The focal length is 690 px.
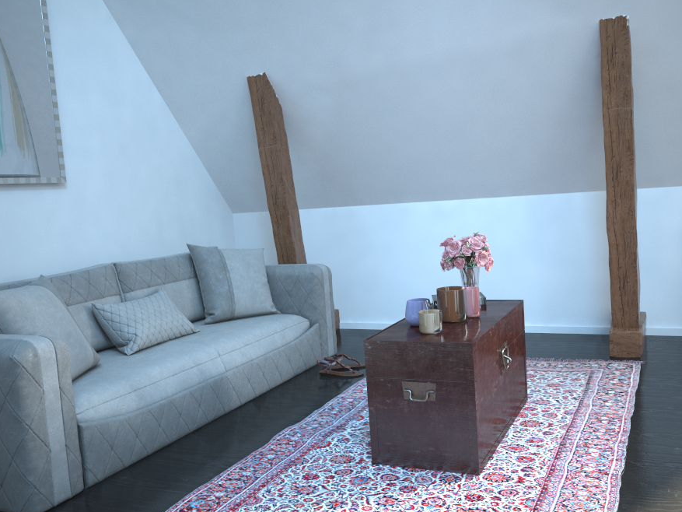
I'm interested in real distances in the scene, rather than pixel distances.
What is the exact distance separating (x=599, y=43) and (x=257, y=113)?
218cm

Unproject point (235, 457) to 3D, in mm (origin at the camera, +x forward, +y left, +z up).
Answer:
(2831, 434, -829)

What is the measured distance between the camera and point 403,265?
16.8 ft

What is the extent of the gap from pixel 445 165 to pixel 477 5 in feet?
3.88

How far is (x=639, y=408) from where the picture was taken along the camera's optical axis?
3.06 metres

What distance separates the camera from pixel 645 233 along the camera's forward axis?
4.38 metres

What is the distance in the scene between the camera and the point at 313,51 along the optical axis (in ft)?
14.2

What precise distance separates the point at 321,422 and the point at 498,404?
0.86 m

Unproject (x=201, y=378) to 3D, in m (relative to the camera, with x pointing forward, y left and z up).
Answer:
(3.29, 0.67, -0.58)

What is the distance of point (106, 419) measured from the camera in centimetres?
273

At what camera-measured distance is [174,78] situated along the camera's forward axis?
4823 millimetres

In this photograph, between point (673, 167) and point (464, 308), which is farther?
point (673, 167)

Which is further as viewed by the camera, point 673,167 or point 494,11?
point 673,167

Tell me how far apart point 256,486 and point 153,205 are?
2833 mm

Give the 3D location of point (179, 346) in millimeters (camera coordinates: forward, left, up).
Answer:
(3479, 813, -456)

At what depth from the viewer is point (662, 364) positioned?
147 inches

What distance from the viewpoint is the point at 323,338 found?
4.36 m

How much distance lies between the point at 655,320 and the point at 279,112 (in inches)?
111

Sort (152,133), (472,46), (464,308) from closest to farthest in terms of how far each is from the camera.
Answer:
1. (464,308)
2. (472,46)
3. (152,133)

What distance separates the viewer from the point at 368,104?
14.8 feet

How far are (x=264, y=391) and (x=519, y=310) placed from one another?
1.45 meters

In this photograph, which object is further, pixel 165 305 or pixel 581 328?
pixel 581 328

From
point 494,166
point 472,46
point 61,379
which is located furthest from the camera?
point 494,166
